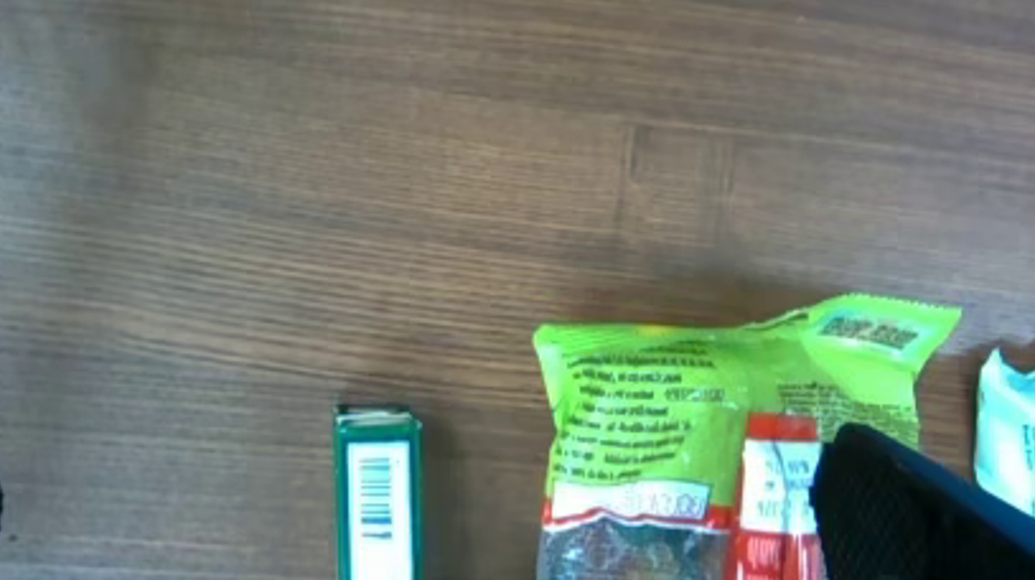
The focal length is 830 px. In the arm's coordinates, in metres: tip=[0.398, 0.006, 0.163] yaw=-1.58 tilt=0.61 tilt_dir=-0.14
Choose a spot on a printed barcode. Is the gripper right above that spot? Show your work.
Printed barcode: pixel (377, 466)
Where the gripper would land: (356, 361)
Error right in the image ≈ 0.005 m
Error up in the image ≈ -0.026 m
Image right, in the arm's axes = (cos(yaw), sin(yaw)) = (cos(-1.58), sin(-1.58)) = (-0.009, -1.000)
Image up, in the arm's axes = (-sin(yaw), cos(yaw)) = (1.000, -0.009)
Move = error right · image right + error up · image up = 0.005 · (-0.009, -1.000) + (-0.026) · (1.000, -0.009) = (-0.026, -0.005) m
Target = tip + move = (0.398, 0.006) + (-0.026, -0.005) = (0.372, 0.001) m
Length of the move = √((-0.026)² + (-0.005)²) = 0.026 m
Lined up (within 0.02 m)? 0.026 ≥ 0.02, so no
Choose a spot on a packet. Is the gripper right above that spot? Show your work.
Packet: pixel (700, 410)
Where the gripper would land: (356, 361)
Error right in the image ≈ 0.100 m
Error up in the image ≈ -0.011 m
Image right, in the arm's axes = (cos(yaw), sin(yaw)) = (cos(-1.58), sin(-1.58)) = (-0.009, -1.000)
Image up, in the arm's axes = (-sin(yaw), cos(yaw)) = (1.000, -0.009)
Move = error right · image right + error up · image up = 0.100 · (-0.009, -1.000) + (-0.011) · (1.000, -0.009) = (-0.012, -0.100) m
Target = tip + move = (0.398, 0.006) + (-0.012, -0.100) = (0.386, -0.094) m
Length of the move = √((-0.012)² + (-0.100)²) = 0.101 m
Lined up (within 0.02 m)? 0.101 ≥ 0.02, so no
